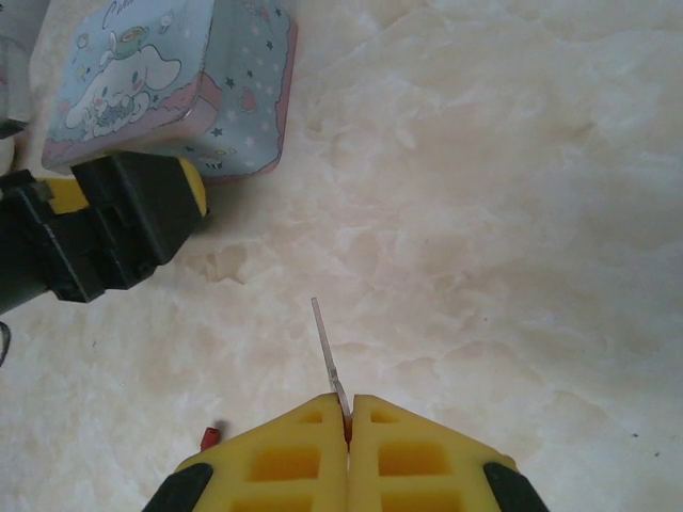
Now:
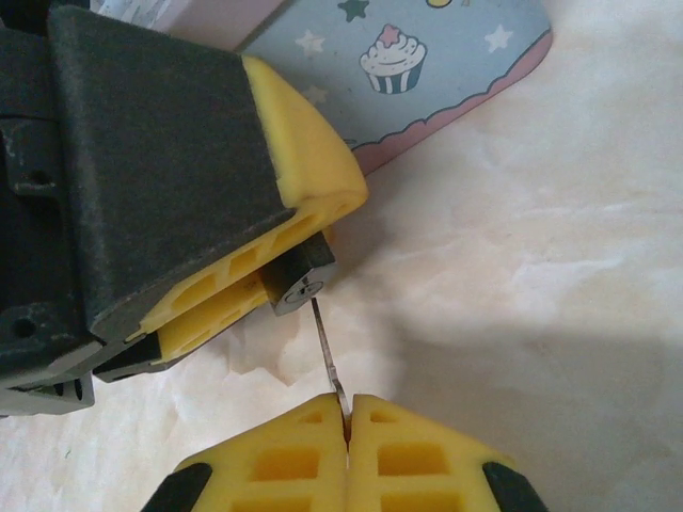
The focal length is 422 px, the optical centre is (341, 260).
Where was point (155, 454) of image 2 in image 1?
[166, 330]
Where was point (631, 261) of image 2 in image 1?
[374, 227]
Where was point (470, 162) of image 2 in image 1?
[325, 179]
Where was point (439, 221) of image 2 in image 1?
[312, 206]
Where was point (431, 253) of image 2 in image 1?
[308, 221]
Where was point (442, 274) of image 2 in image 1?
[312, 231]
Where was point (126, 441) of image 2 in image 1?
[142, 328]
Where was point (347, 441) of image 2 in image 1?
on the gripper
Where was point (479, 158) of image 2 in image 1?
[329, 177]
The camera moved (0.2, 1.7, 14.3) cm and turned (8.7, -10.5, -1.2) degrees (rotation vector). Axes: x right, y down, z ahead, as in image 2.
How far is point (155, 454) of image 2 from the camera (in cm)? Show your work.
In image 1: (166, 330)
Lens distortion: small
Corrected for the turn = (166, 330) rotated by (-8.7, 10.5, 1.2) degrees = (245, 389)
Disparity in x = 245 - 155 = 90 px
Pixels from centre = 245 - 341 = -96 px
Depth = (focal length * move right - pixels from centre * move ahead) / disparity = (422 * 0.2 - (-96) * 14.3) / 90 = (84.4 - (-1372.8)) / 90 = 1457.2 / 90 = 16.2 cm
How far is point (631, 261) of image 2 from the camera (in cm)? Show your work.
In image 1: (374, 227)
Lens distortion: small
Corrected for the turn = (374, 227) rotated by (-8.7, 10.5, 1.2) degrees = (454, 293)
Disparity in x = 454 - 631 = -177 px
Pixels from centre = 454 - 341 = 113 px
Depth = (focal length * move right - pixels from centre * move ahead) / disparity = (422 * 0.2 - 113 * 14.3) / (-177) = (84.4 - 1615.9) / (-177) = -1531.5 / (-177) = 8.7 cm
